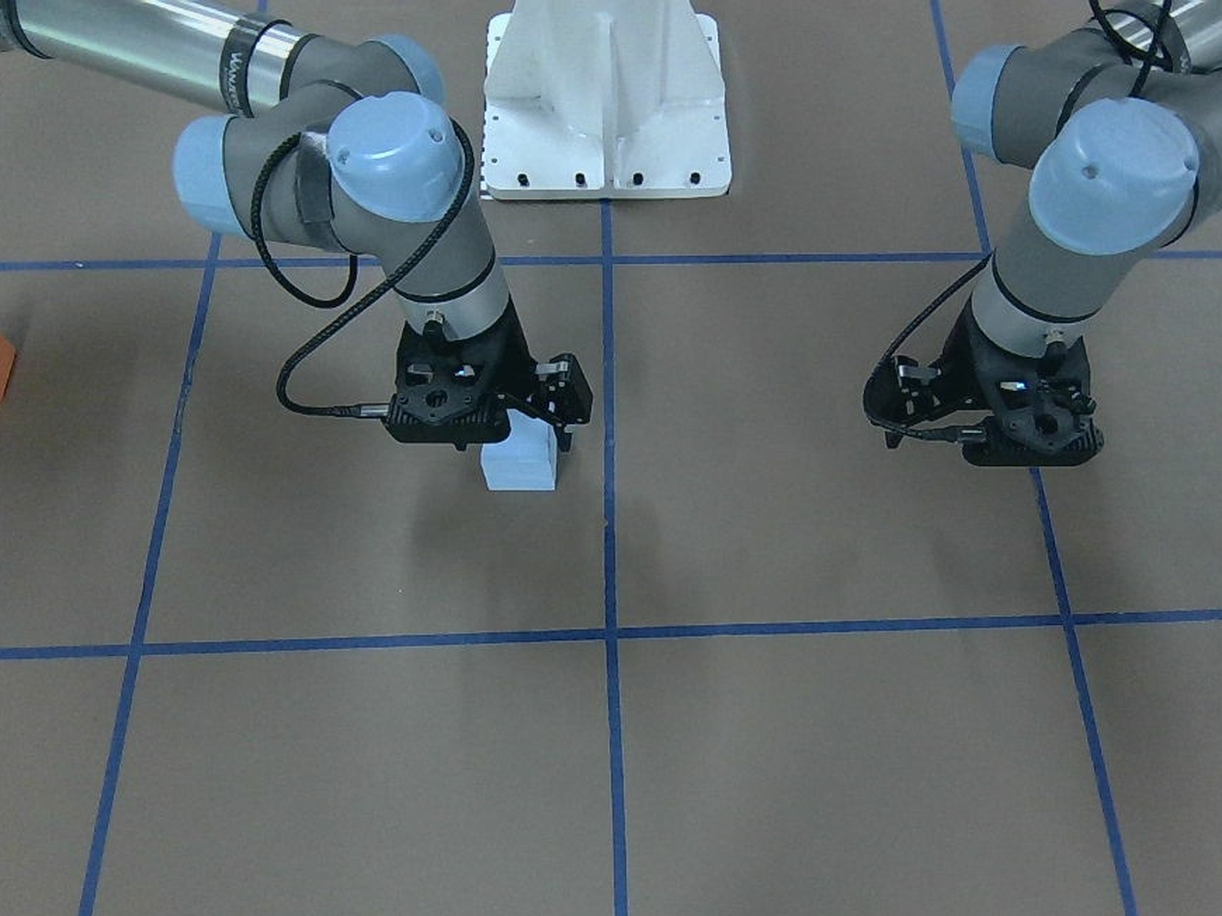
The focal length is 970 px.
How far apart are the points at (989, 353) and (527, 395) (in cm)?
34.9
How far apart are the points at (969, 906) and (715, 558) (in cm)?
35.0
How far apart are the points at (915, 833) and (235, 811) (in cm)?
53.8
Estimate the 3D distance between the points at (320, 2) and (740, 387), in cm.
69.4
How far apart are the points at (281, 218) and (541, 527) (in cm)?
35.4
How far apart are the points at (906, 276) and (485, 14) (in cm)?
58.6
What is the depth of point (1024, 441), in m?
0.614
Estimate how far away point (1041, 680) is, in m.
0.839
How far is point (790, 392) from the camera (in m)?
0.941
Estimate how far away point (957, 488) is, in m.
0.912
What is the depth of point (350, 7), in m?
1.126
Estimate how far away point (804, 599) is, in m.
0.855
